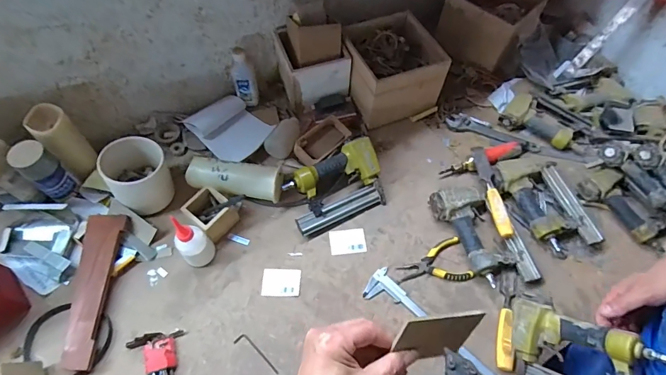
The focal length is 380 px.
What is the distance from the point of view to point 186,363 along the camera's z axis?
2.399 feet

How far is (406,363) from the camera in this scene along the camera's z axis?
394 millimetres

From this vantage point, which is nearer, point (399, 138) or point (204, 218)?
point (204, 218)

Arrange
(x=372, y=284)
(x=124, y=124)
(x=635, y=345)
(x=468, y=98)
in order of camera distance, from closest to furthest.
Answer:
(x=635, y=345) < (x=372, y=284) < (x=124, y=124) < (x=468, y=98)

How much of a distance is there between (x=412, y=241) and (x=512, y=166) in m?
0.32

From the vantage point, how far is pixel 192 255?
31.09 inches

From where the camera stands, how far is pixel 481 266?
805 mm

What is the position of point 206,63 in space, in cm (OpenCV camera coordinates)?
(-34.6, -33.9, 104.7)

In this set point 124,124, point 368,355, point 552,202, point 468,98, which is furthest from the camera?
point 468,98

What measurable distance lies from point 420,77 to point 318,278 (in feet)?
1.91

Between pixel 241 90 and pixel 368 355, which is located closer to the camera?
pixel 368 355

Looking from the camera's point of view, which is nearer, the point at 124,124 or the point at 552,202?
the point at 552,202

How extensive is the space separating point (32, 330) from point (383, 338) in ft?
2.49

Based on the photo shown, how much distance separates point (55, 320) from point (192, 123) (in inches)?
21.11

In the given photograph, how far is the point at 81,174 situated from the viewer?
88.1 cm

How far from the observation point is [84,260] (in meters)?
0.81

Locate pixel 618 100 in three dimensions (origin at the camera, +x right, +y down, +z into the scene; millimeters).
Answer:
(879, -268, 1175)

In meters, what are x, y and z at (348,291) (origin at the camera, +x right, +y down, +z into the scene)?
(0.032, 0.217, 0.800)

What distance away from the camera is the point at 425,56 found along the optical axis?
107.5 cm

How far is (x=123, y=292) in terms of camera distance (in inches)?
31.58

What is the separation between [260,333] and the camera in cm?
76.5

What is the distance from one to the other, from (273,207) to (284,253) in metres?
0.12

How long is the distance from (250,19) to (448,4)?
2.122 ft
